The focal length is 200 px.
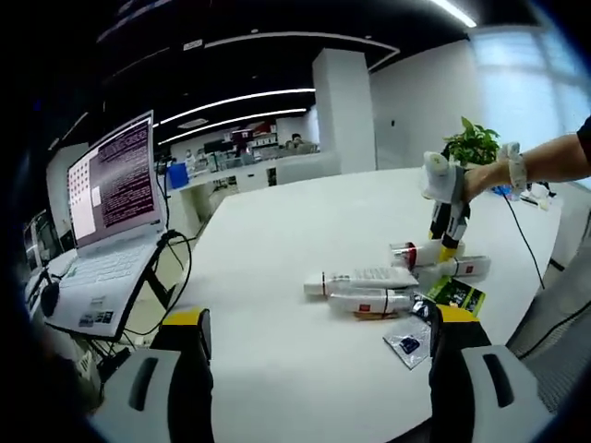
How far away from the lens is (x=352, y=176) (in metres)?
1.13

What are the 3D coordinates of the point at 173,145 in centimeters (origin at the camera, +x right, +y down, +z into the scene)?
(-433.9, -250.3, 440.7)

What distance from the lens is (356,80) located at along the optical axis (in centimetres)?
220.5

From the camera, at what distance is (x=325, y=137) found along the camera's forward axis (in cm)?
282.5

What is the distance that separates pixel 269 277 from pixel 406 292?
9.79 inches

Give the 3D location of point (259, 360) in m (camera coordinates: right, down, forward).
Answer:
(-0.072, 0.171, 0.200)

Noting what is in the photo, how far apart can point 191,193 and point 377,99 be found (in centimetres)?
352.2

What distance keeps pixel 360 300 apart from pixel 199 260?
40.6 centimetres

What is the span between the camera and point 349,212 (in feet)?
2.01

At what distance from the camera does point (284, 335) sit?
0.24m

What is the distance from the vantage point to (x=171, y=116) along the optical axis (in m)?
3.17

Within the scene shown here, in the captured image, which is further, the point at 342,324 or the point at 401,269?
the point at 401,269

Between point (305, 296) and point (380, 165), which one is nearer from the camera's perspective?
point (305, 296)

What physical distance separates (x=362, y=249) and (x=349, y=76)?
2838mm

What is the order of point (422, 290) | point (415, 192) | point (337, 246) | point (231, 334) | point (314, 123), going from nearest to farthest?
point (231, 334)
point (422, 290)
point (337, 246)
point (415, 192)
point (314, 123)

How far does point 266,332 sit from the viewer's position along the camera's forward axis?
243mm

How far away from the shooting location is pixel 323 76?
2.20 m
